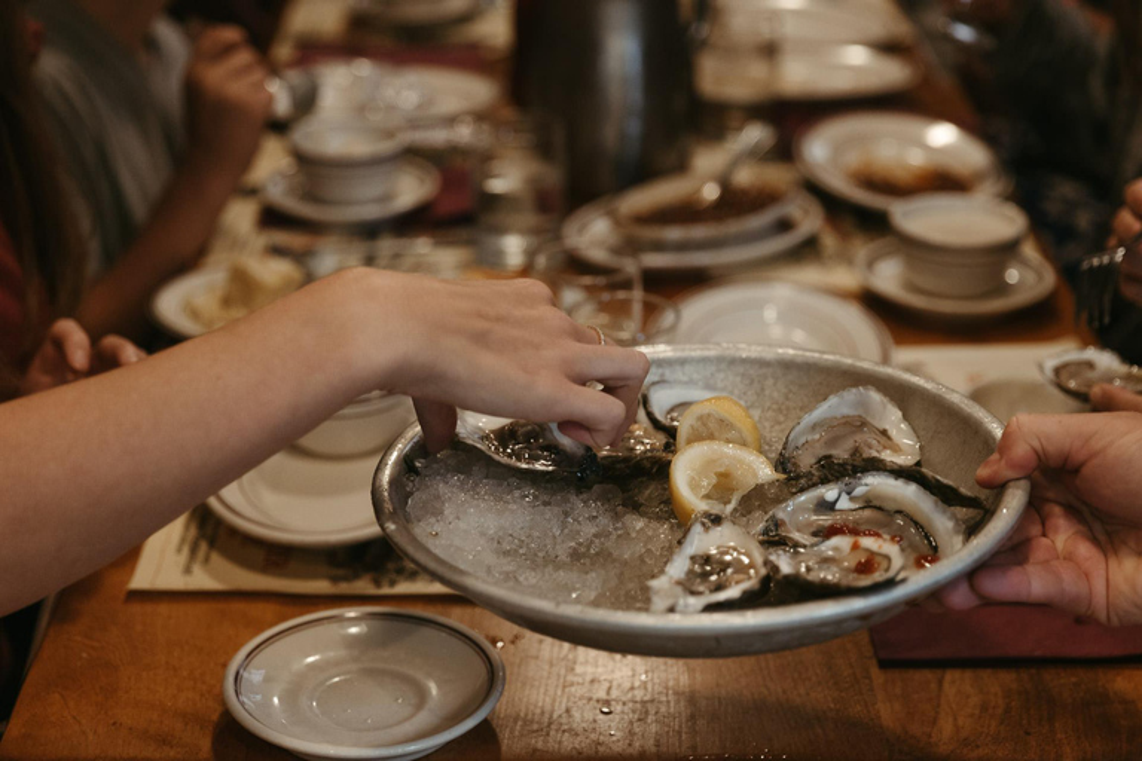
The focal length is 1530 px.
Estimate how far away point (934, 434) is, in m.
0.796
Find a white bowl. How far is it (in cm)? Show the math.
Position in the image: (699, 229)
Edges: (614, 220), (796, 199)
Span in the image = √((796 - 614)² + (220 - 199)²) = 183 px
True span ≈ 14.5 cm
Distance = focal length · true span / span in the image = 1530 · 14.5 / 183 = 121.2 cm
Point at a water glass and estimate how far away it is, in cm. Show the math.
Position in the image: (516, 189)
Edges: (506, 271), (527, 116)
Span in the image = √((527 - 506)² + (271 - 116)²) = 156 px
True span ≈ 12.8 cm
Distance = focal length · true span / span in the image = 1530 · 12.8 / 156 = 125.5 cm
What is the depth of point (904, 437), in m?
0.798
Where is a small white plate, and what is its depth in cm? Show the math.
Position in the image: (689, 259)
Edges: (564, 238), (817, 232)
Span in the image = √((817 - 564)² + (238 - 232)²) = 253 px
True span ≈ 20.3 cm
Distance = focal length · true span / span in the image = 1530 · 20.3 / 253 = 122.8 cm
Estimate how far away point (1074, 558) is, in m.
0.815
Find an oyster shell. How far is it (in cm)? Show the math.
Position in the image: (562, 448)
Edges: (457, 434), (669, 461)
Span in the image = √((669 - 457)² + (461 - 434)²) = 214 px
True span ≈ 11.1 cm
Distance = focal length · true span / span in the image = 1530 · 11.1 / 214 = 79.4 cm
